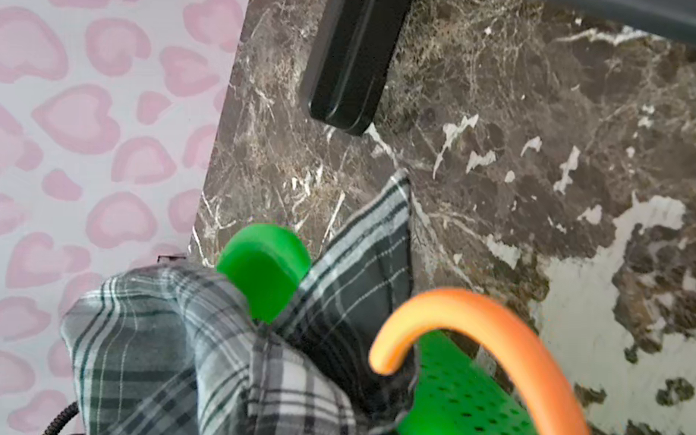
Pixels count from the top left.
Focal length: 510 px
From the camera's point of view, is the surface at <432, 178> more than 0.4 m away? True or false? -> false
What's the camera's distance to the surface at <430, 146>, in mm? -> The surface at <430, 146> sits about 297 mm away.
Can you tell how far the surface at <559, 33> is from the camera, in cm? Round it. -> Roughly 23 cm.
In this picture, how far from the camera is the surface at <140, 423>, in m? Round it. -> Approximately 0.17 m.
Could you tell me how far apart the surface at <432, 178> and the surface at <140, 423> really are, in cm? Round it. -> 18 cm or so.
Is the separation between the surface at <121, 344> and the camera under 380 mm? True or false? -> true
